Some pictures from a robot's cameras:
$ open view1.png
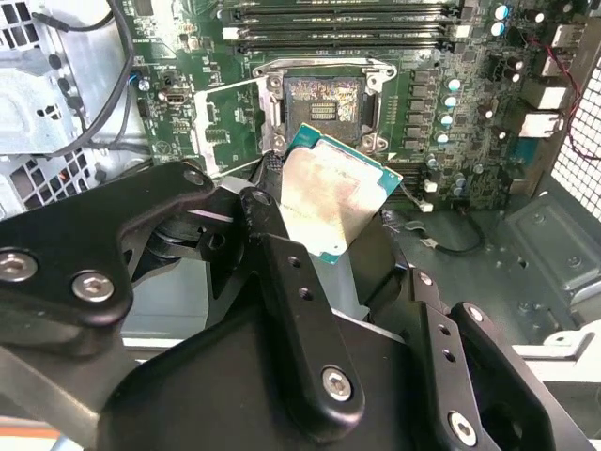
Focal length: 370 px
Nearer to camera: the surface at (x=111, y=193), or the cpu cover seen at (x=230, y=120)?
The surface at (x=111, y=193) is closer to the camera.
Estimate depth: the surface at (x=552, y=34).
The depth is 234 mm.
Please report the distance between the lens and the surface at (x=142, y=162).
328 mm or so.
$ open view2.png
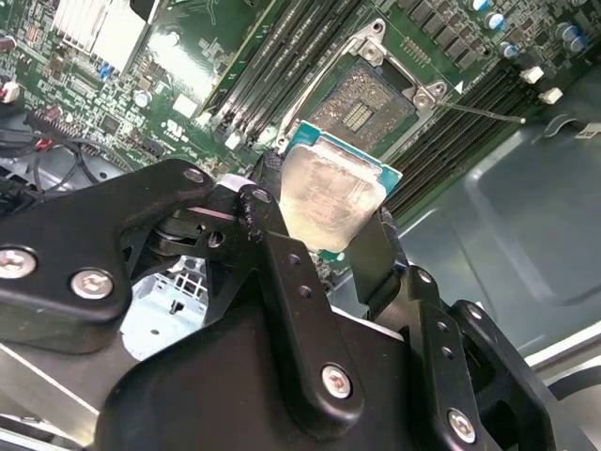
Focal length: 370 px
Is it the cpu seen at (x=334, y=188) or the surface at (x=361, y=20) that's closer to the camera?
That's the cpu seen at (x=334, y=188).
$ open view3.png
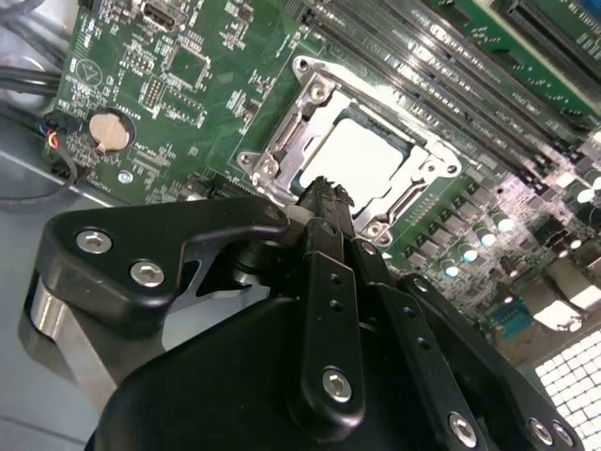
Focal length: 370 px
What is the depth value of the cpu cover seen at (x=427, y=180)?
The cpu cover seen at (x=427, y=180) sits about 195 mm away.
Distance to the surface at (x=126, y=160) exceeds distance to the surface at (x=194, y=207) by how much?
My estimate is 107 mm.
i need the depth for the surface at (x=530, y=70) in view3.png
About 148 mm.
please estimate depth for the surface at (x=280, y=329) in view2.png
70 mm from the camera.
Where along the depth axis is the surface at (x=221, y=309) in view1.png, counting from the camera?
The surface at (x=221, y=309) in view1.png sits about 98 mm away.
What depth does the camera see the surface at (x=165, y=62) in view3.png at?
The camera is 174 mm from the surface at (x=165, y=62) in view3.png.
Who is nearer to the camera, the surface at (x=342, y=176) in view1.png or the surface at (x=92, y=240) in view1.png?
Should be the surface at (x=92, y=240) in view1.png.
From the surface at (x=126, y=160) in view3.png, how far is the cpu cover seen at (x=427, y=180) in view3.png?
I get 162 mm.
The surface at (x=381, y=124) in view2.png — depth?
The depth is 250 mm.
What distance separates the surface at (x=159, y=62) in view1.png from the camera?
Depth: 267 mm.
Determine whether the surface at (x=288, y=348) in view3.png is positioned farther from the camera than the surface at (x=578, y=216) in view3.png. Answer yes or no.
No
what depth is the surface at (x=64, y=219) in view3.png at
Depth: 71 mm.
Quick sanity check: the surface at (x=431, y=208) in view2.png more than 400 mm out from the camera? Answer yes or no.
No
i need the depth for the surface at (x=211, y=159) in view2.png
Depth: 274 mm.
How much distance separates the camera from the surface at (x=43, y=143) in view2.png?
Maybe 262 mm.
